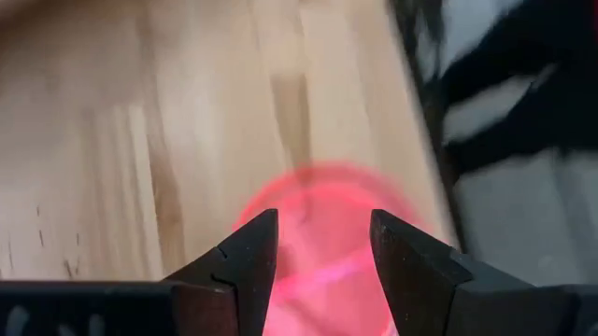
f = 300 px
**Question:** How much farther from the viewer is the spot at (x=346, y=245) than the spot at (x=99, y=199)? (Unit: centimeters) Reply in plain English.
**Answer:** About 5.0 centimetres further away.

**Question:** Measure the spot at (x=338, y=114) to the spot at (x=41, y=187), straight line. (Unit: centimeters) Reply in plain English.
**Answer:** About 22.7 centimetres, straight-line.

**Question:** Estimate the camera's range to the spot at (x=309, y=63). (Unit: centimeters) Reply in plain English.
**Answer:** Estimated at 27.2 centimetres.

